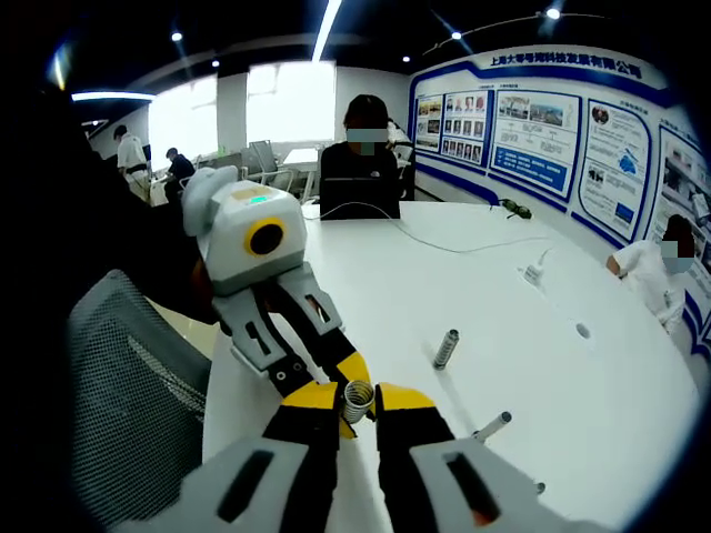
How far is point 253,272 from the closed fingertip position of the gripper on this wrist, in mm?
97

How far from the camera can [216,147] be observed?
3.378m

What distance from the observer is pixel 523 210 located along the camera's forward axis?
2.597 feet

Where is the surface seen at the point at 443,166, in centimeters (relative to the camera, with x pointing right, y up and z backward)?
(132.3, 170.0, -320.7)

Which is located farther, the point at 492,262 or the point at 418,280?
the point at 492,262

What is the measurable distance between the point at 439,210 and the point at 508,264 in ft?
1.175

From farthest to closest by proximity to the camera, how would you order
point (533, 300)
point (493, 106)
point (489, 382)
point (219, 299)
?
point (493, 106) → point (533, 300) → point (489, 382) → point (219, 299)

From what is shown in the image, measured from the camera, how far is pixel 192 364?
210 millimetres

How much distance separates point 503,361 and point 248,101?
16.135 feet

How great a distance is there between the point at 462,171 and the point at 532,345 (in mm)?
3209

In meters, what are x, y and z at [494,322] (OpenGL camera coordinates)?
(0.208, -0.073, -0.311)

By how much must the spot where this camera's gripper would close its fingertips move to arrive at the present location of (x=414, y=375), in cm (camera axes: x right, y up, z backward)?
(5.9, -5.2, -11.5)

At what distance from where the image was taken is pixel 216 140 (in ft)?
10.847

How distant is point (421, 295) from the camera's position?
36.3 centimetres

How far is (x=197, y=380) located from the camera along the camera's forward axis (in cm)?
21.2

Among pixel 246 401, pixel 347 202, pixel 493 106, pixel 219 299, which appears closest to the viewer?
pixel 219 299

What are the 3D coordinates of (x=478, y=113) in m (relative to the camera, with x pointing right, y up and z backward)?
(1.517, 2.051, -2.169)

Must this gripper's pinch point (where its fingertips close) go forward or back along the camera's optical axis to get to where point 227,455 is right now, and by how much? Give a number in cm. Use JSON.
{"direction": "back", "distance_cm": 8.1}

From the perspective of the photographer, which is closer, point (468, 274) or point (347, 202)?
point (468, 274)

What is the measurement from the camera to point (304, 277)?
17.3 centimetres

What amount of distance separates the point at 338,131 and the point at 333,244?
432.1 cm

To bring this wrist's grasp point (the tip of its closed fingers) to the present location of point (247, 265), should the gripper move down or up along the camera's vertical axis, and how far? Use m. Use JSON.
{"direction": "up", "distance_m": 0.067}

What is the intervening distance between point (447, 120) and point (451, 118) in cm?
13.0

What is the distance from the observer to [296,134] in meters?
3.709

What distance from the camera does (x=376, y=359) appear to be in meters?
0.260

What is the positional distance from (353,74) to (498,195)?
3504mm
